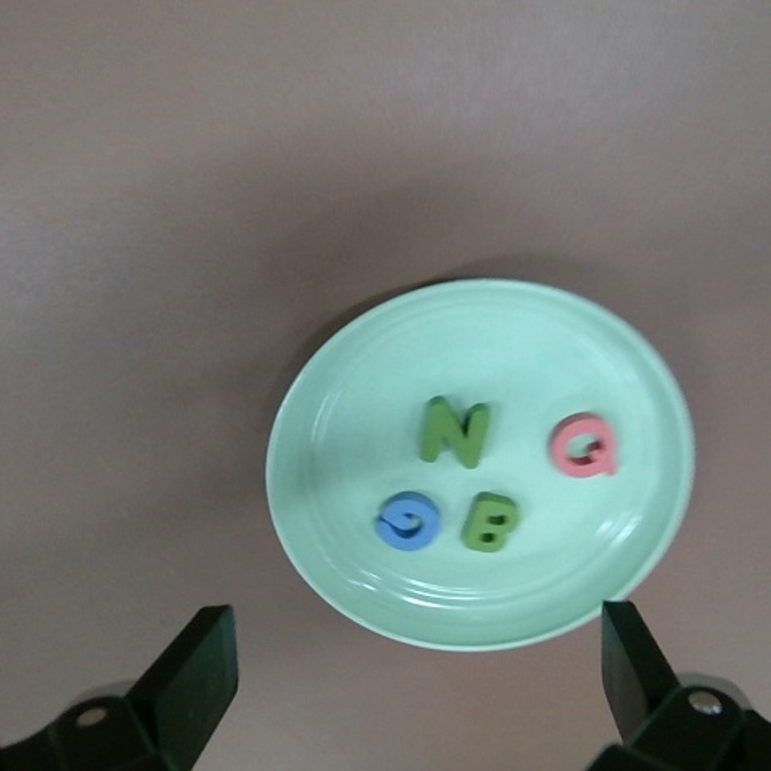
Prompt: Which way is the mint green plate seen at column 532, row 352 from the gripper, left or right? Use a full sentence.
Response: Horizontally, the mint green plate seen at column 532, row 352 is offset from the gripper to the right.

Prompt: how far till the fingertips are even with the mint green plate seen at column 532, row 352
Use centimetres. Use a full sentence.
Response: Only counting the approach direction, the mint green plate seen at column 532, row 352 is forward of the fingertip plane by 13.2 centimetres.

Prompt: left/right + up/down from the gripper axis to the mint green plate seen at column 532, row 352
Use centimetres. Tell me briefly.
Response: Go 4.6 centimetres right and 6.1 centimetres up.

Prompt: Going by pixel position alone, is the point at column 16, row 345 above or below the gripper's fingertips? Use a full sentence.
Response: The point at column 16, row 345 appears above the gripper's fingertips in the picture.

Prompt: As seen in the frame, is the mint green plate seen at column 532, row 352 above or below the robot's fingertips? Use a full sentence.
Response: In the frame, the mint green plate seen at column 532, row 352 is above the robot's fingertips.

